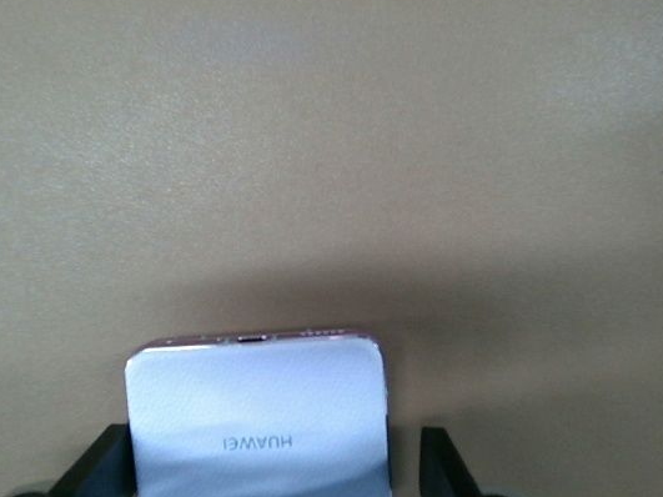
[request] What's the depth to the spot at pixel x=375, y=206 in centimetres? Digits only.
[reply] 15.4
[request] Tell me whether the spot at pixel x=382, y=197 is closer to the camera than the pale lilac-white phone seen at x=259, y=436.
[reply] nope
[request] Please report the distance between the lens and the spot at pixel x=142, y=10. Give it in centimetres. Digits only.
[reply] 14.8
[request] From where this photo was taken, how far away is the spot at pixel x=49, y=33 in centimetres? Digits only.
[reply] 14.6
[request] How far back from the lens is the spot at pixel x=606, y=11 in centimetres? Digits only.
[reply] 15.8
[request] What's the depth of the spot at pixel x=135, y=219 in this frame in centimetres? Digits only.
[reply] 14.8
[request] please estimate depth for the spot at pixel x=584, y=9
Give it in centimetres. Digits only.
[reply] 15.8
